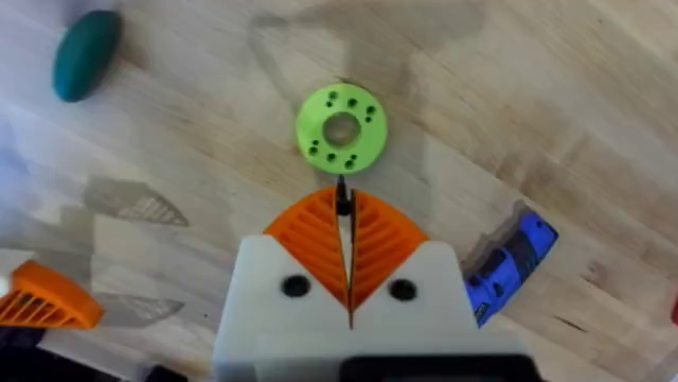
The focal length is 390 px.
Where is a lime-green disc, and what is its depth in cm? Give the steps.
Location: (342, 101)
Edges: (296, 128), (386, 128)
Span in the image = 386 - 296 = 90 px
Real span ≈ 8.7 cm
Distance = focal length × real span / span in the image = 390 × 8.7 / 90 = 37.7 cm
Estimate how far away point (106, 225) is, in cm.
41.1
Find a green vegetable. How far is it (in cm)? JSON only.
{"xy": [88, 46], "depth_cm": 32.5}
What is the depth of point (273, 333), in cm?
12.3
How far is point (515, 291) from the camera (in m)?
0.432
